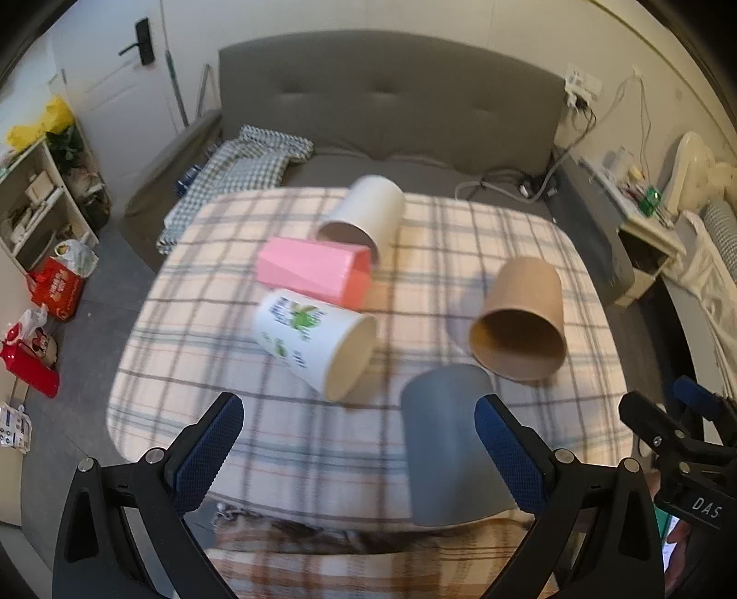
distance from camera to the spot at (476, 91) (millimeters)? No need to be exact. 608 millimetres
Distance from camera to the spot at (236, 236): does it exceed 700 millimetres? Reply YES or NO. NO
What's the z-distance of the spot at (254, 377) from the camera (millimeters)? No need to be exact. 235 millimetres
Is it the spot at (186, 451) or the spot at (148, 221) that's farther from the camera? the spot at (148, 221)
